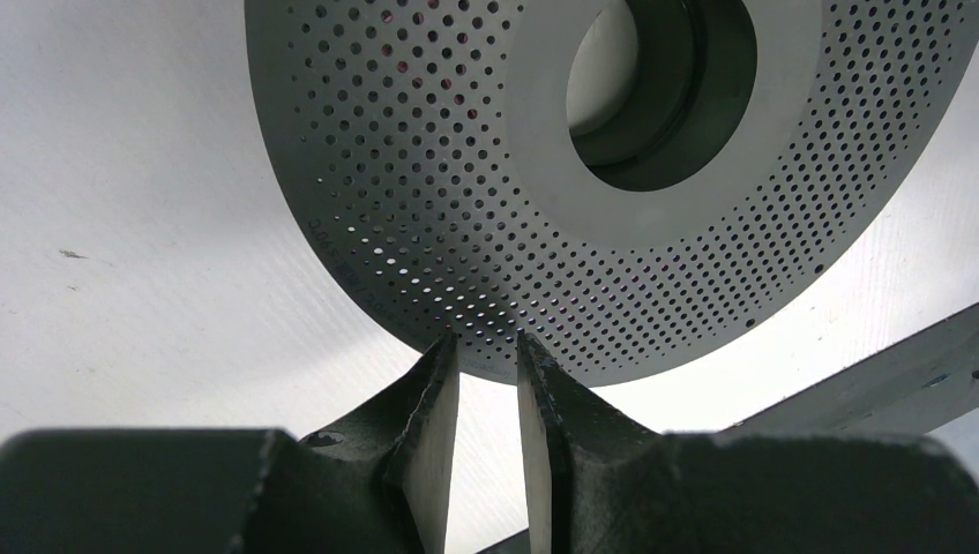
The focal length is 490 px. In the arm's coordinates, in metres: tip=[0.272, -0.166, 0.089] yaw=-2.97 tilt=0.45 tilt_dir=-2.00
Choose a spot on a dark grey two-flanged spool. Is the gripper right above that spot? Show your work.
Dark grey two-flanged spool: at (473, 237)
Spot straight below the gripper: (484, 332)
Offset right in the image ≈ -0.003 m
Offset up in the image ≈ 0.035 m
Image right, in the arm's axes = (cos(yaw), sin(yaw)) = (cos(-2.97), sin(-2.97)) = (-0.985, -0.171)
Image up, in the arm's axes = (-sin(yaw), cos(yaw)) = (0.171, -0.985)
Move = offset right × image right + offset up × image up = -0.003 × (-0.985, -0.171) + 0.035 × (0.171, -0.985) = (0.009, -0.034) m
Target = tip + move = (0.272, -0.166) + (0.009, -0.034) = (0.281, -0.200) m
Distance to move = √(0.009² + (-0.034)²) = 0.035 m
Lined up (within 0.02 m)? 0.035 ≥ 0.02, so no
